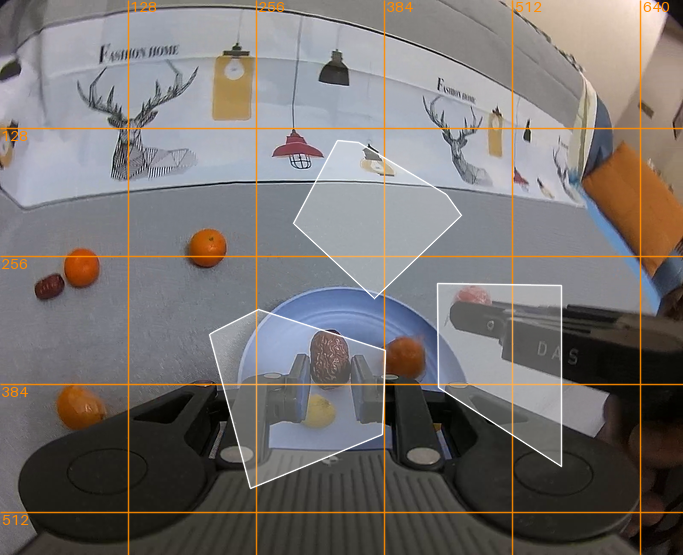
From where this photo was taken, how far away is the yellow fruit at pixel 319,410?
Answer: roughly 8.6 inches
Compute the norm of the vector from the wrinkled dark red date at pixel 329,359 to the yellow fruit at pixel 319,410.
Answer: roughly 3.7 inches
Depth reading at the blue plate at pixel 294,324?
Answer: roughly 10.7 inches
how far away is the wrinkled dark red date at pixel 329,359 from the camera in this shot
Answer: roughly 5.6 inches
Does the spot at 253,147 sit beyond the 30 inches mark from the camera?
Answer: no
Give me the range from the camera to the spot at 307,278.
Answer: roughly 12.8 inches
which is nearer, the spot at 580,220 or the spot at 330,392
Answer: the spot at 330,392
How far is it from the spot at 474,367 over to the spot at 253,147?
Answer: roughly 16.4 inches
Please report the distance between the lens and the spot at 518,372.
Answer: roughly 12.6 inches
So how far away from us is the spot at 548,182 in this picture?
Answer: roughly 31.6 inches
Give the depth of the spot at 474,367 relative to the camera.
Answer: roughly 12.2 inches
